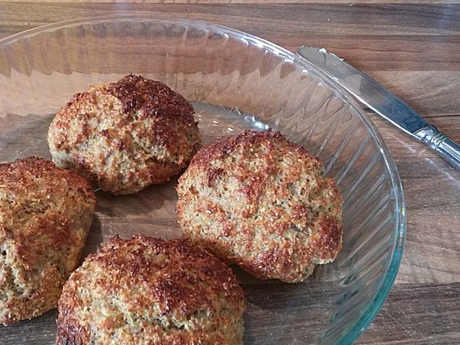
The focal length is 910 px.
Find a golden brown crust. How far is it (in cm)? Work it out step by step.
Location: (152, 323)
Edge pixels: (60, 301), (241, 344)
Span in the image = √((241 − 60)² + (344 − 301)²) = 186 px
Physical span ≈ 9.0 cm
Depth = focal length × physical span ÷ span in the image = 910 × 9.0 ÷ 186 = 44.0 cm
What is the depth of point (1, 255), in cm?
46.5
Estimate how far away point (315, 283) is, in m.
0.50
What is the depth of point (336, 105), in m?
0.56
